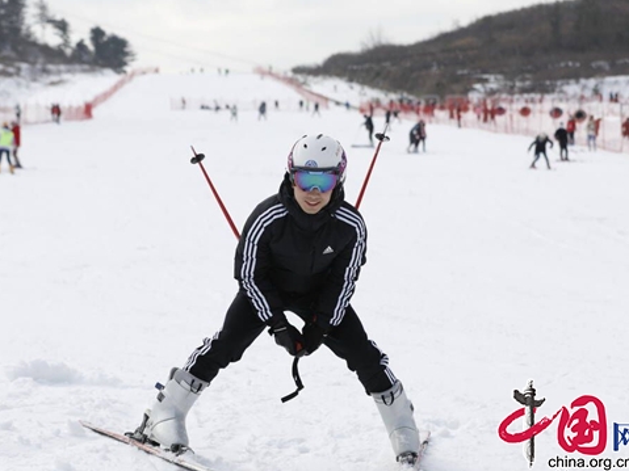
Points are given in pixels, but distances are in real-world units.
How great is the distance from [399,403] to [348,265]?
82cm

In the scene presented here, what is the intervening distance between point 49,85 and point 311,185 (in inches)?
3114

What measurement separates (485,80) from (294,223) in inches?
2676

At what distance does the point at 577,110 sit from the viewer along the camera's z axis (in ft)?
117

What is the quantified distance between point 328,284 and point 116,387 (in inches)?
86.7

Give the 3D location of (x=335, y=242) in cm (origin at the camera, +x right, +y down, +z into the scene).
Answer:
(10, 3, 372)

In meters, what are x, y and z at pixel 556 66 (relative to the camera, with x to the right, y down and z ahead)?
(21.50, -15.09, 71.64)

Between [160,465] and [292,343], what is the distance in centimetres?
100

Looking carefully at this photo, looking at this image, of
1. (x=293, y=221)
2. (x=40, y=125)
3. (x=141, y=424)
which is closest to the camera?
(x=293, y=221)

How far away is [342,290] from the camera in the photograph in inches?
149

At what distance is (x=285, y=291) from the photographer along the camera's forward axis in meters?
3.94

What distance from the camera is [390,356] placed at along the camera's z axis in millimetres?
6396

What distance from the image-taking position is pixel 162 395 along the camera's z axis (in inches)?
166

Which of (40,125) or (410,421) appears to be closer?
(410,421)

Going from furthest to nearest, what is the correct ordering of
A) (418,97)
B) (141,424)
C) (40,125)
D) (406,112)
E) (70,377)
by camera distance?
(418,97)
(406,112)
(40,125)
(70,377)
(141,424)

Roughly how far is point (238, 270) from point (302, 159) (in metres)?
0.62

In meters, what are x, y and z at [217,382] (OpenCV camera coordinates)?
(-0.66, 1.00, 5.40)

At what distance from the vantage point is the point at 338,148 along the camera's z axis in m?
3.68

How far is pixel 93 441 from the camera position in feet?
14.0

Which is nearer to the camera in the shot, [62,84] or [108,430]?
[108,430]

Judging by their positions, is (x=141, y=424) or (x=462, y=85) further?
(x=462, y=85)

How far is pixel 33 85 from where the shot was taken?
73.8 m

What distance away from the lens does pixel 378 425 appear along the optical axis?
4739 millimetres
